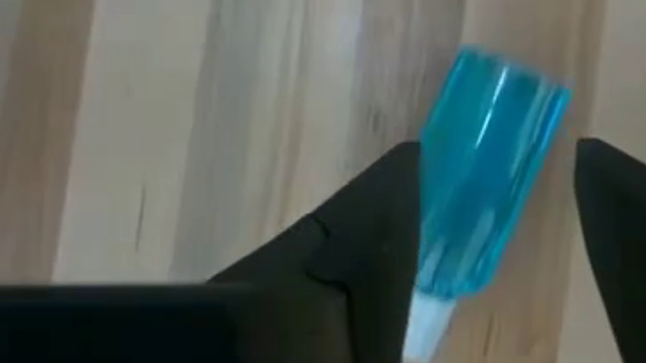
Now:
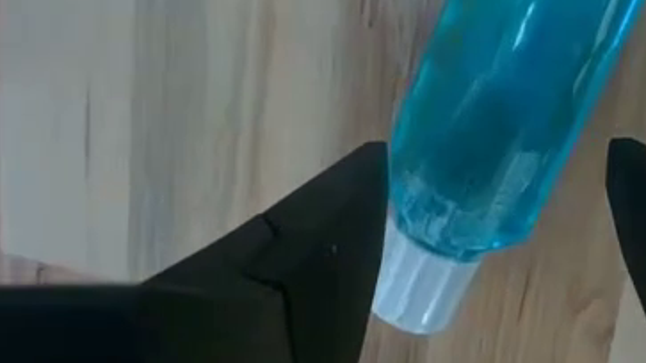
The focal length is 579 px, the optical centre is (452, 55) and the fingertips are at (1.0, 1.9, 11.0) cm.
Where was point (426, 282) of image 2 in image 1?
[417, 317]
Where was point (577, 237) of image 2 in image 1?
[523, 295]
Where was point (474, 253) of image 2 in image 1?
[451, 295]
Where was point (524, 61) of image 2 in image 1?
[483, 156]
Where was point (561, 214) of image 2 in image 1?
[510, 278]
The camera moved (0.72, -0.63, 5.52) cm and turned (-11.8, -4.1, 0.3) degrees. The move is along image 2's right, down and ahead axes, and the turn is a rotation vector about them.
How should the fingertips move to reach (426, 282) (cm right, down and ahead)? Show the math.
Same point in image 1: (417, 317)
Lens distortion: small
Corrected for the turn = (417, 317) rotated by (11.8, 4.1, -0.3) degrees = (461, 184)
Parallax in y = 184 − 282 = -98 px
Pixels from centre = 184 − 55 = 129 px
Depth = (focal length × move down − pixels from centre × move ahead) / parallax = (579 × (-0.63) − 129 × 5.52) / (-98) = (-364.77 − 712.08) / (-98) = -1076.85 / (-98) = 11.0 cm
Right of the camera = (x − centre x) × depth / focal length = (426 − 452) × 11.0 / 579 = -0.5 cm
Down from the camera = (y − centre y) × depth / focal length = (282 − 55) × 11.0 / 579 = 4.3 cm
From the fingertips = (right, down, depth) − fingertips = (-0.5, 4.3, 11.0) − (1.0, 1.9, 11.0) = (-1.5, 2.4, 0.0) cm
Would the fingertips close on that exact spot? no
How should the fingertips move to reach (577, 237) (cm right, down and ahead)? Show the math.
Same point in image 1: (523, 295)
Lens distortion: small
Corrected for the turn = (523, 295) rotated by (11.8, 4.1, -0.3) degrees = (561, 166)
Parallax in y = 166 − 237 = -71 px
Pixels from centre = 166 − 55 = 111 px
Depth = (focal length × move down − pixels from centre × move ahead) / parallax = (579 × (-0.63) − 111 × 5.52) / (-71) = (-364.77 − 612.72) / (-71) = -977.49 / (-71) = 13.8 cm
Right of the camera = (x − centre x) × depth / focal length = (577 − 452) × 13.8 / 579 = 3.0 cm
Down from the camera = (y − centre y) × depth / focal length = (237 − 55) × 13.8 / 579 = 4.3 cm
From the fingertips = (right, down, depth) − fingertips = (3.0, 4.3, 13.8) − (1.0, 1.9, 11.0) = (2.0, 2.4, 2.8) cm
Would the fingertips close on that exact spot? no
